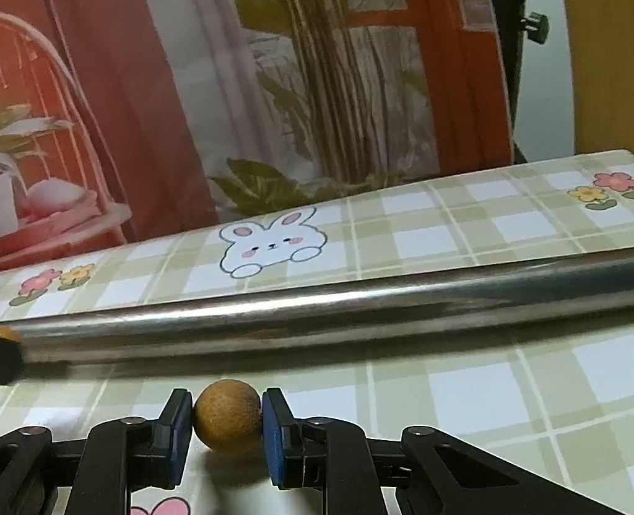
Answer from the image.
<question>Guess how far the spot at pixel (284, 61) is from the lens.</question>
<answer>500 millimeters</answer>
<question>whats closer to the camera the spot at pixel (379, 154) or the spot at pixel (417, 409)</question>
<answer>the spot at pixel (417, 409)</answer>
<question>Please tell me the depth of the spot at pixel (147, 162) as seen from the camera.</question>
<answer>545 millimeters</answer>
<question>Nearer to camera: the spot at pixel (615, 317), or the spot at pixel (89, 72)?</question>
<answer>the spot at pixel (615, 317)</answer>
